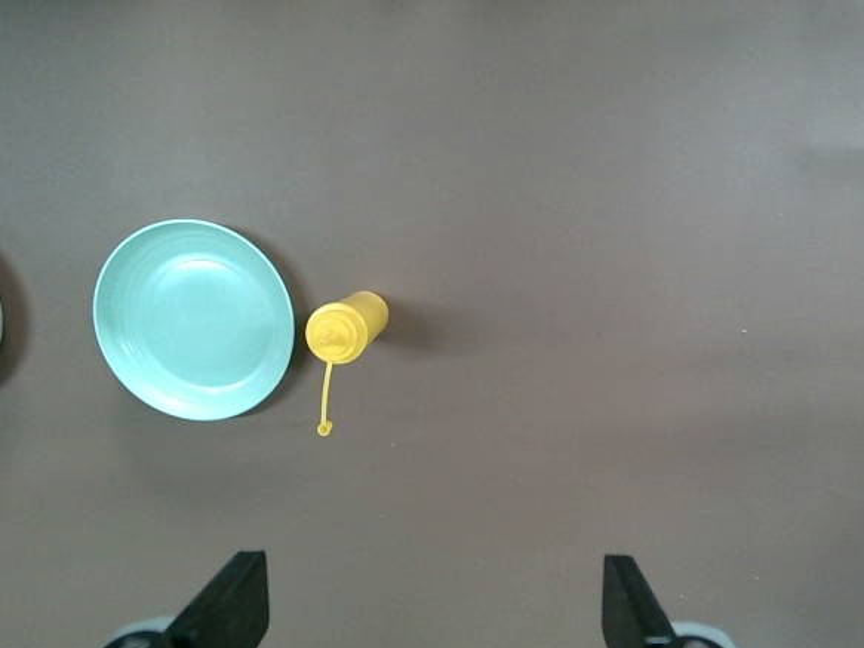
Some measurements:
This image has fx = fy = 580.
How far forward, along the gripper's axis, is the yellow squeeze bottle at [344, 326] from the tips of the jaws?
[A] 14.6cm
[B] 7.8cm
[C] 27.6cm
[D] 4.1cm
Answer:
[C] 27.6cm
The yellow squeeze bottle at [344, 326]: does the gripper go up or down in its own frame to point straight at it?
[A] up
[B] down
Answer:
[A] up
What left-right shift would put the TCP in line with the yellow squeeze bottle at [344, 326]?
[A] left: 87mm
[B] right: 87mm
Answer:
[A] left: 87mm
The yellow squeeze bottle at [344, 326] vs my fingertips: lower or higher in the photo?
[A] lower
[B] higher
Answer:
[B] higher
